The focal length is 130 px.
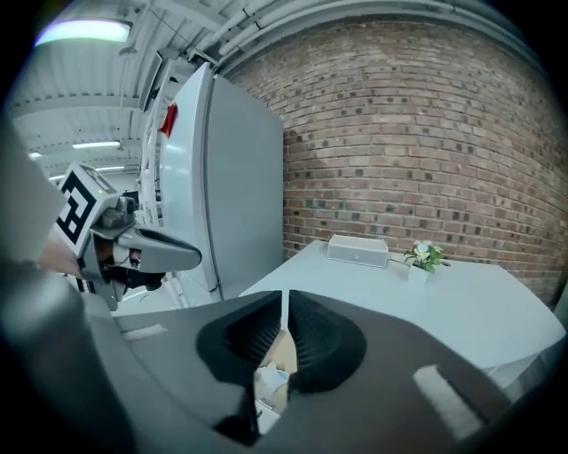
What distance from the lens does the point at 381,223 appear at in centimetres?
61.1

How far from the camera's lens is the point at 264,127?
1.869 ft

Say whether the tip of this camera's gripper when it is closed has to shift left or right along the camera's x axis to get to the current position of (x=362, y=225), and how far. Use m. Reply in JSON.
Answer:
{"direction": "right", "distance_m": 0.409}

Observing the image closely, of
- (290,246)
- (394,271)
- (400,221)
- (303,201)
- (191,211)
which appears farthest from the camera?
(290,246)

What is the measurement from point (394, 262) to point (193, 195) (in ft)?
2.614

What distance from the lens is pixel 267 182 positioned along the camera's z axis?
66.2 cm

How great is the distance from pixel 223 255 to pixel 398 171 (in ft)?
2.854

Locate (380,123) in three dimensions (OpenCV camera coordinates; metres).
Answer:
(0.474, -0.524, 0.502)

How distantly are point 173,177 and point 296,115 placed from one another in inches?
30.90

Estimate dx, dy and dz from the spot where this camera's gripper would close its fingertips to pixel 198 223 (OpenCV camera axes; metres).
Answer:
(-0.268, -0.063, 0.264)

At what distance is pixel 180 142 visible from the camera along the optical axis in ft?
1.103

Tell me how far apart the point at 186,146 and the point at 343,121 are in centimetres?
75.1

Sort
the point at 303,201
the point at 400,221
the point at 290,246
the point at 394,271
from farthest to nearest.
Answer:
1. the point at 290,246
2. the point at 303,201
3. the point at 400,221
4. the point at 394,271

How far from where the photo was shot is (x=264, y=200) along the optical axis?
0.655m

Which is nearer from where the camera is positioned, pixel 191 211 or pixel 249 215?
pixel 191 211

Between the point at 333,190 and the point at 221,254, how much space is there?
0.634 m

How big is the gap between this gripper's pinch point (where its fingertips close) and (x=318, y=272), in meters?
0.399

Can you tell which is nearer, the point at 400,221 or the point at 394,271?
the point at 394,271

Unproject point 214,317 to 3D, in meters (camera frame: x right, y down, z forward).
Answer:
(-0.036, 0.044, 0.053)

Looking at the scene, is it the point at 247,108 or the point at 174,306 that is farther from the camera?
the point at 174,306

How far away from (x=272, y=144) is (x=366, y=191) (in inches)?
21.72

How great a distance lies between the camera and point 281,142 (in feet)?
2.366

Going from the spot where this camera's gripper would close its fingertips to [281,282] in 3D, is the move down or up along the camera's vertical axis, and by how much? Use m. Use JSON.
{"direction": "down", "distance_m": 0.131}

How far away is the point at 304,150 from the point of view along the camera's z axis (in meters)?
0.744

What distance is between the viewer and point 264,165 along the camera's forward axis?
2.048 ft

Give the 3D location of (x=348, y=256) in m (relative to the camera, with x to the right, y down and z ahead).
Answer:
(0.252, 0.126, 0.520)

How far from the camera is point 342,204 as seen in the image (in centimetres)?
70.1
